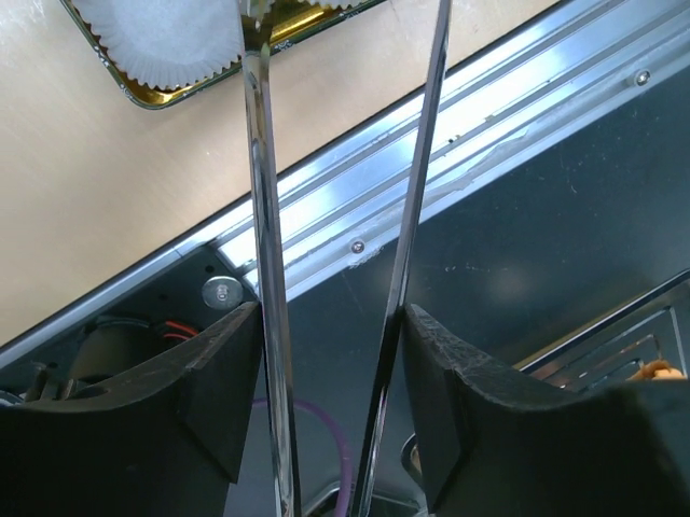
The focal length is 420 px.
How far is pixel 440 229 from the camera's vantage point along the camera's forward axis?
33.6cm

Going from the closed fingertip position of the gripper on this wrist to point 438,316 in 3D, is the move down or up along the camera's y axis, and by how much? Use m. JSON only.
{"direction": "down", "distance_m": 0.031}

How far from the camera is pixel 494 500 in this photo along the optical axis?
6.6 cm

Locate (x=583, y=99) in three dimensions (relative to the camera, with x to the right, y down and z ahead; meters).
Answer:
(0.172, -0.121, 0.305)

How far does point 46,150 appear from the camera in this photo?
24.1 centimetres

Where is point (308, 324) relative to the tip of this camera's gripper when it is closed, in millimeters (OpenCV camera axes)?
(-27, 34, 206)

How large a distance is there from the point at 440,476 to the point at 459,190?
0.853 ft

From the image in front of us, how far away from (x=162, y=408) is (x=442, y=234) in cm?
29.2

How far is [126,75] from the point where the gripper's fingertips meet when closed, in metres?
0.15

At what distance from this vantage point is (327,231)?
0.31 meters

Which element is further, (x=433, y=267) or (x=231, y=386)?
(x=433, y=267)

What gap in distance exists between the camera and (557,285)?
400mm

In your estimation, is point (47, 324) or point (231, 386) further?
point (47, 324)

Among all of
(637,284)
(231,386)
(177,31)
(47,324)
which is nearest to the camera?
(231,386)

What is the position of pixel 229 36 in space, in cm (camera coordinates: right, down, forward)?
(-6.0, -11.5, 21.1)

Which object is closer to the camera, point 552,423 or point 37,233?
point 552,423

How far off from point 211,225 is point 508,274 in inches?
10.05

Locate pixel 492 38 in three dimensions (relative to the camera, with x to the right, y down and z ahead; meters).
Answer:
(0.092, -0.145, 0.268)

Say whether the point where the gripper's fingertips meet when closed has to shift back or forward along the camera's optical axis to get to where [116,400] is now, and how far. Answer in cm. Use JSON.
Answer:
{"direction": "back", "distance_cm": 8.3}

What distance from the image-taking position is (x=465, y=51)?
0.27m

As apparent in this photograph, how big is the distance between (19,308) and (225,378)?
267 millimetres

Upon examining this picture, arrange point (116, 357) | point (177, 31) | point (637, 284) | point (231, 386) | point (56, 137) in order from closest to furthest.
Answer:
point (231, 386)
point (177, 31)
point (56, 137)
point (116, 357)
point (637, 284)

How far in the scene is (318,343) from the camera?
36.9 centimetres

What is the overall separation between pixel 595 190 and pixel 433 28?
19.9 centimetres

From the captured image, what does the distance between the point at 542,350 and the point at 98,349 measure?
377 mm

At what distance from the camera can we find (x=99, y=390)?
75mm

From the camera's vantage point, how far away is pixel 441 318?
0.39m
